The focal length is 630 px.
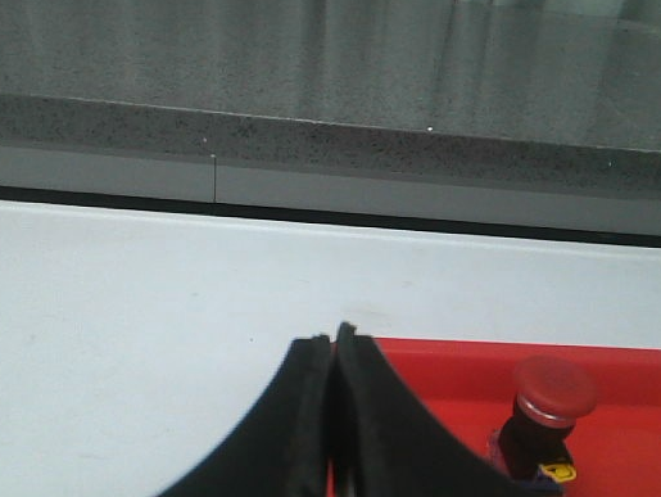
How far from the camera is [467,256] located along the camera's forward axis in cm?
54.6

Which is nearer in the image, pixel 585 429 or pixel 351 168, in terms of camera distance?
pixel 585 429

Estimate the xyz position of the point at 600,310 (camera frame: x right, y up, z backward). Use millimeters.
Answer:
(211, -48, -496)

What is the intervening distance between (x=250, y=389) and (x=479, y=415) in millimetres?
139

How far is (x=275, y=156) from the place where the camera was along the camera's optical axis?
0.528 meters

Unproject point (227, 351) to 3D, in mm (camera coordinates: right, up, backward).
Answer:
(-67, -67, -412)

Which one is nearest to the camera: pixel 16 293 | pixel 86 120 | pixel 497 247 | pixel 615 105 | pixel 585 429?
pixel 585 429

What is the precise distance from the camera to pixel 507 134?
532 mm

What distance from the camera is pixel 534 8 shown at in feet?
3.321

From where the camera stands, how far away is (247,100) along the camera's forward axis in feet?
1.756

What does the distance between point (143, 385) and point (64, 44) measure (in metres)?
0.383

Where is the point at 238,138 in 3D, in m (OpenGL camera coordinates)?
(-0.076, 0.091, -0.518)

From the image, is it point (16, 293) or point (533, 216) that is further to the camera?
point (533, 216)

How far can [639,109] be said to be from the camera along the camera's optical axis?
0.624 meters

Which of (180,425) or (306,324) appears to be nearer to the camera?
(180,425)

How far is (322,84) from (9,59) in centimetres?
27.7

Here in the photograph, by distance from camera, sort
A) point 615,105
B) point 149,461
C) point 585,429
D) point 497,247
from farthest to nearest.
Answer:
point 615,105 > point 497,247 > point 585,429 > point 149,461

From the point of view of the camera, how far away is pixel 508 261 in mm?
546

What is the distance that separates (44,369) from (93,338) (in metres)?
0.036

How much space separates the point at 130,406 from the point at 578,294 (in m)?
0.352

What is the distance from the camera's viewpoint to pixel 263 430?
3.31 inches

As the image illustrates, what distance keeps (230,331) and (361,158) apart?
192 millimetres

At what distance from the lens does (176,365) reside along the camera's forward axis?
396 mm
